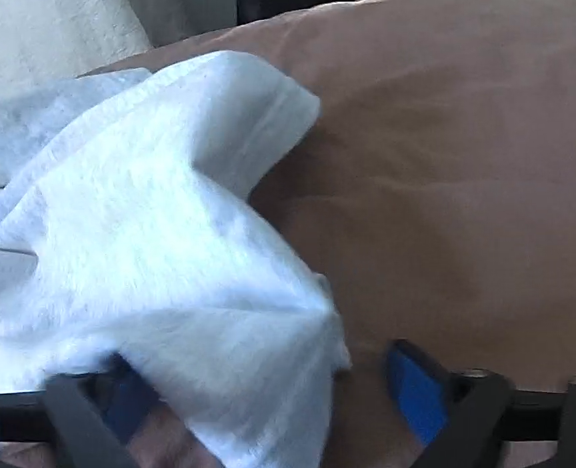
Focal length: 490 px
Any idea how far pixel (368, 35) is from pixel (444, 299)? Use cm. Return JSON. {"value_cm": 22}
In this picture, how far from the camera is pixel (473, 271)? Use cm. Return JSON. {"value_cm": 17}
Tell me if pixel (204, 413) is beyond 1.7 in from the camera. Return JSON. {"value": true}
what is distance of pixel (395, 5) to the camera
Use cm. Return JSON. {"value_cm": 36}
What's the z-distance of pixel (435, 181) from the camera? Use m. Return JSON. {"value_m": 0.21}
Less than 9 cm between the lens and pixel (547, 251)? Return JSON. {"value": false}
